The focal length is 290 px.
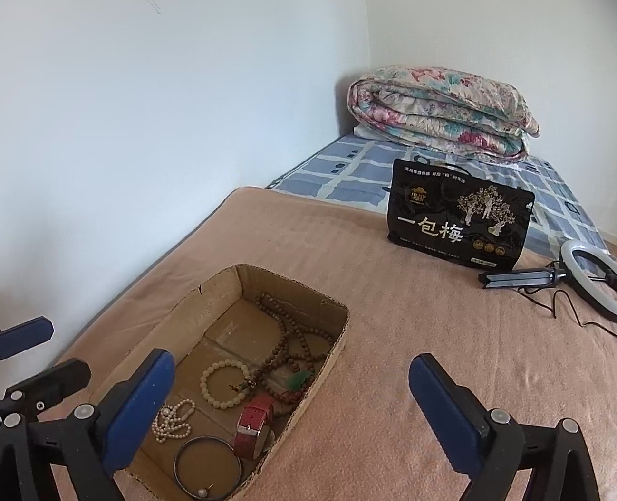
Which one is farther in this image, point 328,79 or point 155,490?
point 328,79

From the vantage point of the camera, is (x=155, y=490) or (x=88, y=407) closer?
(x=88, y=407)

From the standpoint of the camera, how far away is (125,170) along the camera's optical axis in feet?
1.254

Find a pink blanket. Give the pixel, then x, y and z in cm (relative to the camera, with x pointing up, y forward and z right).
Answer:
(402,363), at (-13.2, 31.3, 11.3)

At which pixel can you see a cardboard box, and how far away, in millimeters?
(287, 286), 343 millimeters

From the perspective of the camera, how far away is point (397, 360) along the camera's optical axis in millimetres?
317

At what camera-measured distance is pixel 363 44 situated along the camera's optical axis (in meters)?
1.172

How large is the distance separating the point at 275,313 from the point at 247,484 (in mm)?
228

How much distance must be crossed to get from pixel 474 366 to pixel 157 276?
491 mm

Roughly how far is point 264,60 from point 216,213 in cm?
40.4

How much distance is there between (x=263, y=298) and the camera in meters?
0.376

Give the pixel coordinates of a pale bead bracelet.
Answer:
(224, 384)

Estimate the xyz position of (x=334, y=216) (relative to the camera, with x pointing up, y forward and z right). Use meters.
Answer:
(0.067, 0.573, 0.052)

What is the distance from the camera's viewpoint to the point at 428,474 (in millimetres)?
203

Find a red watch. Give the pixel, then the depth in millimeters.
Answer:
[255,427], 204 millimeters

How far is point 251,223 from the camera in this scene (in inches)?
22.12

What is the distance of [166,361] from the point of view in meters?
0.098

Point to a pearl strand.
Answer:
[173,422]

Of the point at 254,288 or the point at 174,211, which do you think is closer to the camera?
the point at 254,288

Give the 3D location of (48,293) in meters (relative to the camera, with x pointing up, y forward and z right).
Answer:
(-0.057, 0.294, -0.373)

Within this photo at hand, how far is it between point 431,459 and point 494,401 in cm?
10.7

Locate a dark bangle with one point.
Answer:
(206, 466)

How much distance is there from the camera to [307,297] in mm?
333
